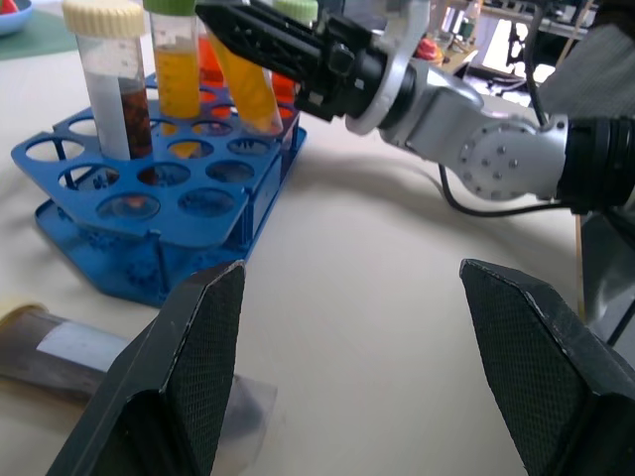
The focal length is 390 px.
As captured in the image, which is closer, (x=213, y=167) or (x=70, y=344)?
(x=70, y=344)

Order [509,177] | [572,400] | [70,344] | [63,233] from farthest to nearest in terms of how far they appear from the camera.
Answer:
[509,177]
[63,233]
[70,344]
[572,400]

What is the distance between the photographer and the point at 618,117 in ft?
0.849

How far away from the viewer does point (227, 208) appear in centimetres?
21.2

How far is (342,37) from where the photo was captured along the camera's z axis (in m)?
0.245

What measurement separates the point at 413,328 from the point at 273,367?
8.2 cm

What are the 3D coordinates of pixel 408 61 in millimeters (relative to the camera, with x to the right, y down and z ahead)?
(61, -120, 263)

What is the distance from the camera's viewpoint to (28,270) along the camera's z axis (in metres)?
0.212

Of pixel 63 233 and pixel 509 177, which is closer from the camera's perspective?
pixel 63 233

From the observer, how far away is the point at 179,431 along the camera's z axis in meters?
0.062

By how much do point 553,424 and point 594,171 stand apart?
0.254 m

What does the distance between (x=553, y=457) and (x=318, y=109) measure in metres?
0.247

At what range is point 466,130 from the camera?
0.893 ft

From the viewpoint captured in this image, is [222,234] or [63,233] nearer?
[222,234]

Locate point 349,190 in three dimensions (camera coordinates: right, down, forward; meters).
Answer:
(0.026, -0.040, 0.322)

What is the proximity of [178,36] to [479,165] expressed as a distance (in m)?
0.220

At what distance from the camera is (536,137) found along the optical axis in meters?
0.260

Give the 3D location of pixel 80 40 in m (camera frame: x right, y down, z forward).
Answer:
(-0.115, -0.097, 0.189)

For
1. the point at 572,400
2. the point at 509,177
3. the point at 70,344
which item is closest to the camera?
the point at 572,400

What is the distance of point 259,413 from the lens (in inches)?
6.51

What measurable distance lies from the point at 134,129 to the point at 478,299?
0.675 ft

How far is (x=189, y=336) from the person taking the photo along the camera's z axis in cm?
6.7

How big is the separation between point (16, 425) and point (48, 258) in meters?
0.101
